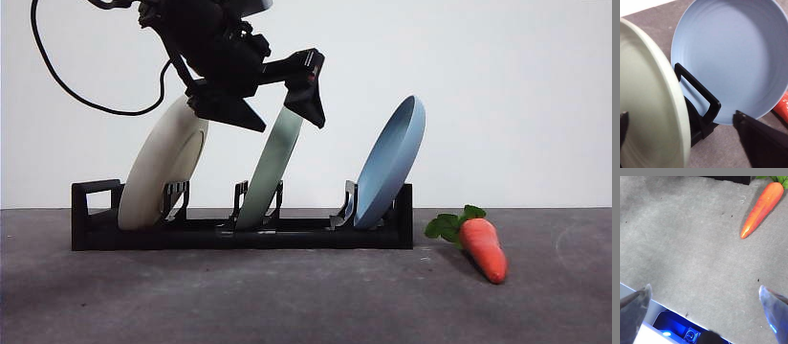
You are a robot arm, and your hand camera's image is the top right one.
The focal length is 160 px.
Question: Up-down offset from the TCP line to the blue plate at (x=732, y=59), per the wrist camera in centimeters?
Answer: 2 centimeters up

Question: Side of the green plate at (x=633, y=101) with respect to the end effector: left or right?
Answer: Left

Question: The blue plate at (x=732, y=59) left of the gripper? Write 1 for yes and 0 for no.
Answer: 0

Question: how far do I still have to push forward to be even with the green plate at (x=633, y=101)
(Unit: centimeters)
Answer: Approx. 6 centimeters

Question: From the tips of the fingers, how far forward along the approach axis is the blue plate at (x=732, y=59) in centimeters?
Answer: Approx. 12 centimeters

